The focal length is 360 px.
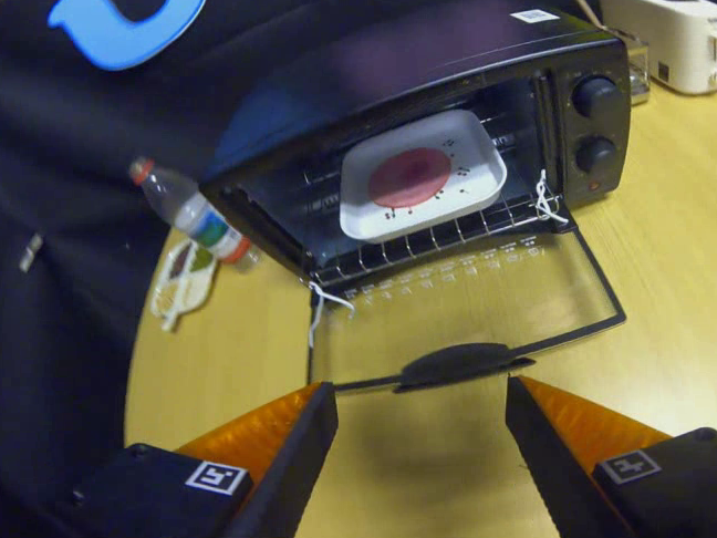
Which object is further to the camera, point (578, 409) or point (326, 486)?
point (326, 486)

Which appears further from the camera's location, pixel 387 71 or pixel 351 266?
pixel 351 266

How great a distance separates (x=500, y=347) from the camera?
263 mm

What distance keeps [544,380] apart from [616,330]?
0.073 meters

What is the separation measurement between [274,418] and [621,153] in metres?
0.312

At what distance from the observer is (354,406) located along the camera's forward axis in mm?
305

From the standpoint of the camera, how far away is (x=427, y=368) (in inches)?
11.18

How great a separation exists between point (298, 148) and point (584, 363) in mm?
273

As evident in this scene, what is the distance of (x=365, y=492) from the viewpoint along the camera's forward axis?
0.247 metres

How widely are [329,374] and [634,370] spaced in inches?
10.58

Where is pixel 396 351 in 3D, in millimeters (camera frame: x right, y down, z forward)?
(32, 86, 313)

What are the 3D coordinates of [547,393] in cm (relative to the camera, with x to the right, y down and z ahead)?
(7.1, 5.9, 11.8)

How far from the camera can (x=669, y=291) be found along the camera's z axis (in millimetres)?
209

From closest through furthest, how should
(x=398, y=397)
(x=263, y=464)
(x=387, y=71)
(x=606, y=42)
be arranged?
1. (x=263, y=464)
2. (x=606, y=42)
3. (x=387, y=71)
4. (x=398, y=397)

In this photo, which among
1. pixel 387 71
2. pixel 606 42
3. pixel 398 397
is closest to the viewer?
pixel 606 42

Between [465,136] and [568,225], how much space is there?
150mm

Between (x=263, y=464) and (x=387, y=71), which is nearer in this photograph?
(x=263, y=464)

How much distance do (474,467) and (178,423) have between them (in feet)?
1.245

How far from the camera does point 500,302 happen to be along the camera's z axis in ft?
0.951

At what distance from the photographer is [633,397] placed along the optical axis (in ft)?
0.612

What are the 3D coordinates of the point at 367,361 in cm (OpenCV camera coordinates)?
(0.6, 9.8, 32.0)

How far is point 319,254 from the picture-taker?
0.361 meters

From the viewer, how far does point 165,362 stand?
47.7 cm
